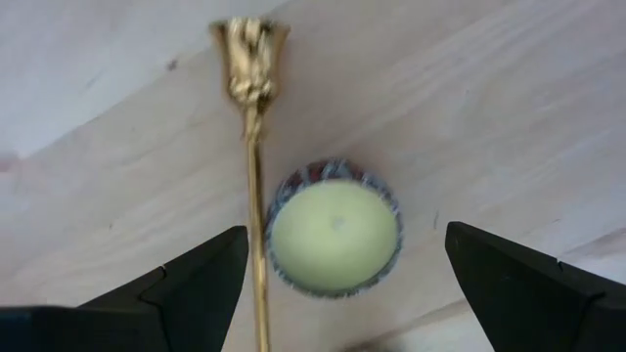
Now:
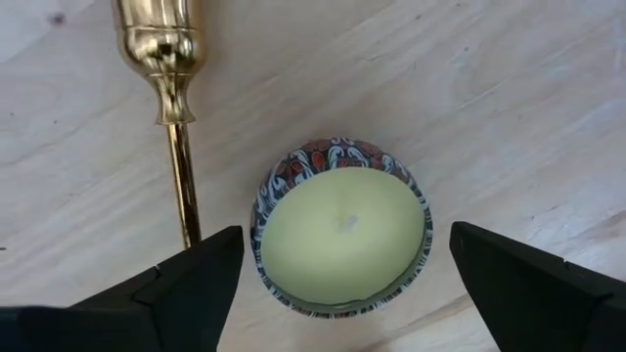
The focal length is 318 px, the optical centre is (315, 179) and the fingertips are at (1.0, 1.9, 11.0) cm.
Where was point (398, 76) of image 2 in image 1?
[410, 111]
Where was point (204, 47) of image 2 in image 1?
[278, 88]
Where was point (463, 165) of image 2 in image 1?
[464, 182]
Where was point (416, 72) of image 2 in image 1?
[425, 108]
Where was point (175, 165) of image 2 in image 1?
[250, 169]
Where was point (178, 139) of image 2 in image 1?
[256, 150]
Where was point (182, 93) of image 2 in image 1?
[260, 118]
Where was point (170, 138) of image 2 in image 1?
[249, 149]
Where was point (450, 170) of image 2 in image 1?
[453, 186]
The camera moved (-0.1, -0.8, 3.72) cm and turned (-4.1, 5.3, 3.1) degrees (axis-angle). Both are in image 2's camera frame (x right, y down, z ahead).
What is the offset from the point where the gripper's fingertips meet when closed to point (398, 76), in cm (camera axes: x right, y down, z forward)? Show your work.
Match in image 1: (410, 111)
Lens distortion: small
With the camera's turn undone = (410, 111) rotated by (4.1, -5.3, -3.1) degrees = (376, 84)
Shift in x = 376 − 398 = -22 px
Pixels from centre = 376 − 315 = 61 px
Depth = (focal length × move right − pixels from centre × move ahead) ÷ shift = (318 × (-0.1) − 61 × 3.72) ÷ (-22) = (-31.8 − 226.92) ÷ (-22) = -258.72 ÷ (-22) = 11.8 cm
Right of the camera = (x − centre x) × depth ÷ focal length = (398 − 315) × 11.8 ÷ 318 = 3.1 cm
Down from the camera = (y − centre y) × depth ÷ focal length = (76 − 179) × 11.8 ÷ 318 = -3.8 cm
From the fingertips = (right, down, depth) − fingertips = (3.1, -3.8, 11.8) − (1.0, 1.9, 11.0) = (2.1, -5.7, 0.8) cm
If I closed now, would that point be between the fingertips? no
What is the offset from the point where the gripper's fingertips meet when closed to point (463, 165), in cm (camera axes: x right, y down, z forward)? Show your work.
Match in image 1: (464, 182)
Lens distortion: small
With the camera's turn undone = (464, 182) rotated by (4.1, -5.3, -3.1) degrees = (429, 153)
Shift in x = 429 − 463 = -34 px
Pixels from centre = 429 − 315 = 114 px
Depth = (focal length × move right − pixels from centre × move ahead) ÷ shift = (318 × (-0.1) − 114 × 3.72) ÷ (-34) = (-31.8 − 424.08) ÷ (-34) = -455.88 ÷ (-34) = 13.4 cm
Right of the camera = (x − centre x) × depth ÷ focal length = (463 − 315) × 13.4 ÷ 318 = 6.2 cm
Down from the camera = (y − centre y) × depth ÷ focal length = (165 − 179) × 13.4 ÷ 318 = -0.6 cm
From the fingertips = (right, down, depth) − fingertips = (6.2, -0.6, 13.4) − (1.0, 1.9, 11.0) = (5.2, -2.5, 2.4) cm
If I closed now, would that point be between the fingertips? no
